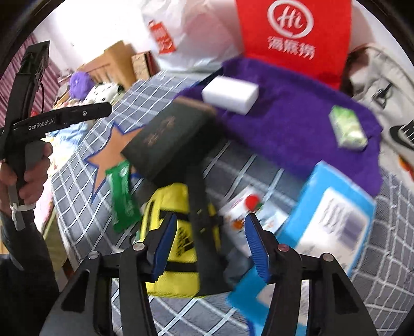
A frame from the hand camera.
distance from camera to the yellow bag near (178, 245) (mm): 128
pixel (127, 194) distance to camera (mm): 225
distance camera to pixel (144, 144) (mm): 179
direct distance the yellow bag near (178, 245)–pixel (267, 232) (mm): 79
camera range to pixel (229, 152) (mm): 223
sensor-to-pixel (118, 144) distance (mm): 285
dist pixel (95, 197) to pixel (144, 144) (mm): 164
